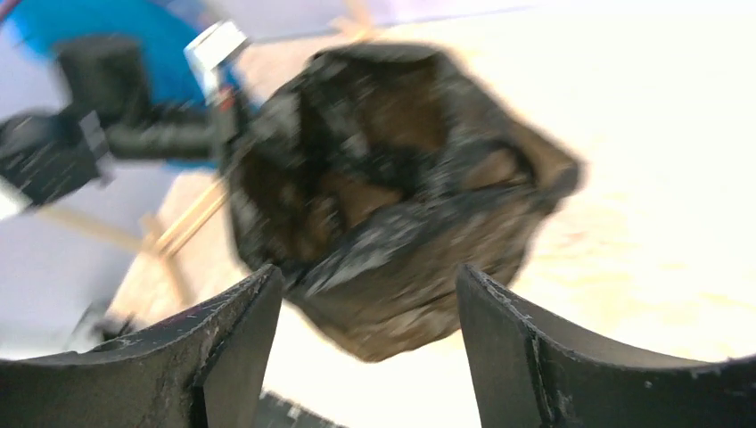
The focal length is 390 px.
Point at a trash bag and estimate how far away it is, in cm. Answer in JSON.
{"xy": [395, 182], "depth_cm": 36.6}
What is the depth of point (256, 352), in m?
0.12
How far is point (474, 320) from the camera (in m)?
0.12
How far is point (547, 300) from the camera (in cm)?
45.8
